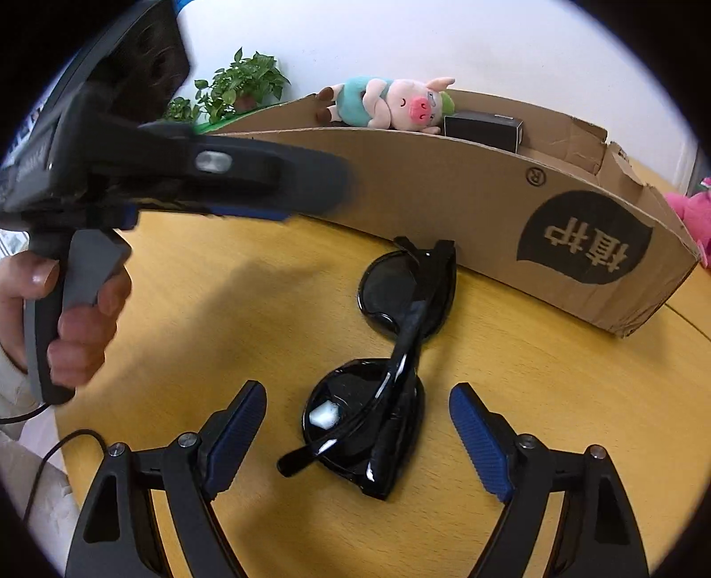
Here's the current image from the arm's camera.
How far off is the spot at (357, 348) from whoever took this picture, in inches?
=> 5.5 inches
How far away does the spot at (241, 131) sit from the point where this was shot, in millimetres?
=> 276 millimetres
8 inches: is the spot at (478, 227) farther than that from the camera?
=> No
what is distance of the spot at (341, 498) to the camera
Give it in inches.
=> 3.7 inches
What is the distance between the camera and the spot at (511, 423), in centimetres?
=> 10.2 centimetres
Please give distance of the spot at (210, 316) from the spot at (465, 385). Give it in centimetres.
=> 16.1 centimetres
